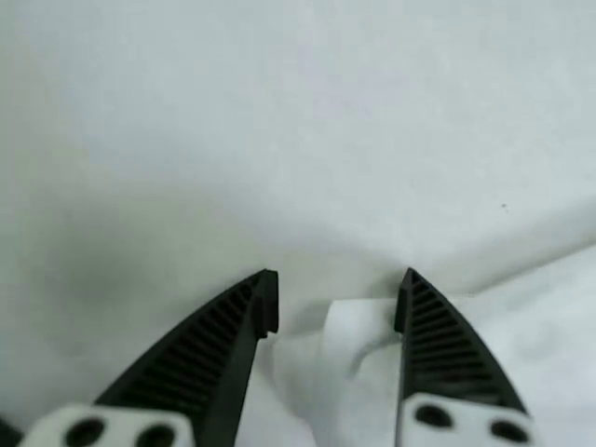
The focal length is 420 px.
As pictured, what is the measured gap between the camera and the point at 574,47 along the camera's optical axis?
0.346 feet

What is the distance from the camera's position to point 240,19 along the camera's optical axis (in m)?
0.103

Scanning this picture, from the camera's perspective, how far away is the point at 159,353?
0.092 meters

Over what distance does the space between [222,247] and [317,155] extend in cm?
4.0

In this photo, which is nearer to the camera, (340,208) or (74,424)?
(74,424)

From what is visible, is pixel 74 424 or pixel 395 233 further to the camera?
pixel 395 233

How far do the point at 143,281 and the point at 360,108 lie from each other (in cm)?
8.3

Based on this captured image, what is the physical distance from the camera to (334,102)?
0.111 metres

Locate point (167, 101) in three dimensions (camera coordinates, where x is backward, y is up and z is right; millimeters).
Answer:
(-110, 32, -34)

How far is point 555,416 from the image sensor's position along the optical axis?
0.149m

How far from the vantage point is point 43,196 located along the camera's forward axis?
12.2 cm

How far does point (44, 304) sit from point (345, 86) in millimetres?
113

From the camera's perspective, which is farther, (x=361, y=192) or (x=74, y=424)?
(x=361, y=192)

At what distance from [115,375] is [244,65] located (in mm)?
110

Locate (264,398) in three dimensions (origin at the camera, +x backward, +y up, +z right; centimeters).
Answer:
(-14.7, -6.1, -1.2)

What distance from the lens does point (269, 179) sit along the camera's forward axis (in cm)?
11.9

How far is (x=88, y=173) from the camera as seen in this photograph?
0.119 m
